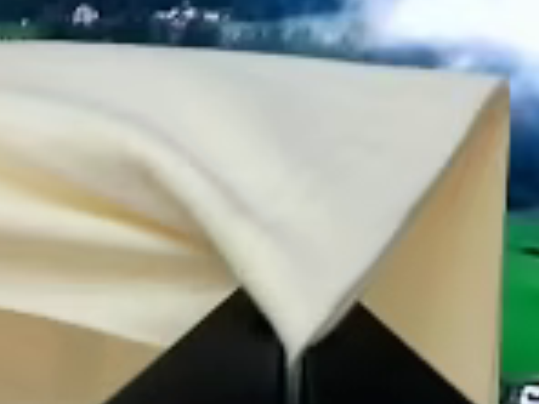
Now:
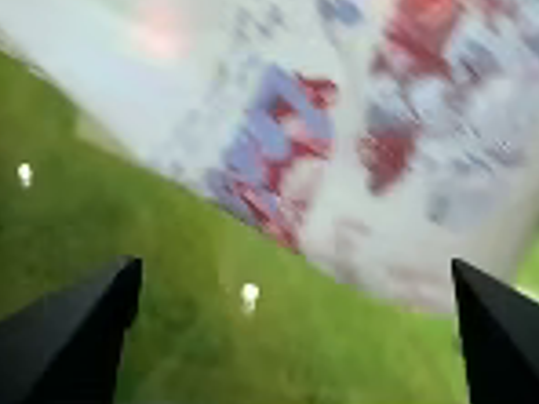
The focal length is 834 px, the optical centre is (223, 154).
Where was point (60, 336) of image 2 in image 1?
on the gripper
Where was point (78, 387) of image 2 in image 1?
on the gripper
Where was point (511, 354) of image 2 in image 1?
on the gripper
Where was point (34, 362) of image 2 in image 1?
on the gripper
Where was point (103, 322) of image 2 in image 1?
on the gripper
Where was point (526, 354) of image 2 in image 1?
on the gripper
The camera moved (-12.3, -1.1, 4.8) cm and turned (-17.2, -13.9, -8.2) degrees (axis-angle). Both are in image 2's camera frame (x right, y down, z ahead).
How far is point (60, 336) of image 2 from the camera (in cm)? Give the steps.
In image 1: it moves with the camera, so can't triangulate
Depth ≈ 12.7 cm
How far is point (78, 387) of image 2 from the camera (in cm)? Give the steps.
In image 1: it moves with the camera, so can't triangulate
Depth ≈ 13.6 cm
